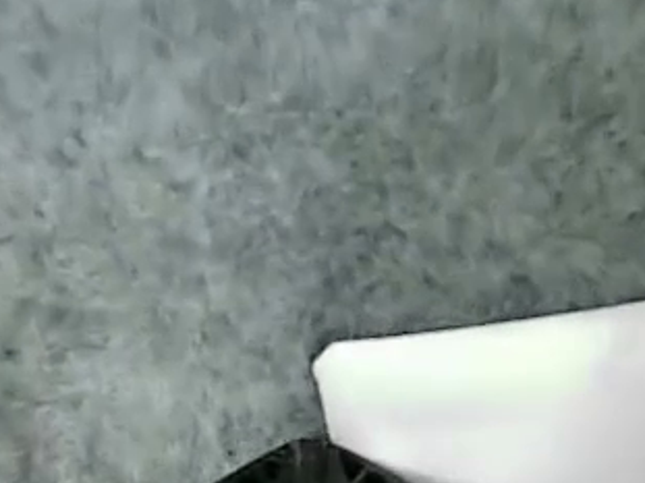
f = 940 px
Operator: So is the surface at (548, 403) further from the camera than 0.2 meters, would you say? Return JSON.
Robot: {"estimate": false}
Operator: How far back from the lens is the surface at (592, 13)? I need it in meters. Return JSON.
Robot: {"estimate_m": 0.101}
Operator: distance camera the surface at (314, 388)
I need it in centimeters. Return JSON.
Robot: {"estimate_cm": 11.7}
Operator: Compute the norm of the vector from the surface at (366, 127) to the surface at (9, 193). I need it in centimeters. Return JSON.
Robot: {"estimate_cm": 4.2}
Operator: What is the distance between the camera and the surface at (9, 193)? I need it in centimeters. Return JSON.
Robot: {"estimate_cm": 11.1}
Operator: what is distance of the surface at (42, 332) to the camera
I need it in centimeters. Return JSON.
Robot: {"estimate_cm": 11.7}
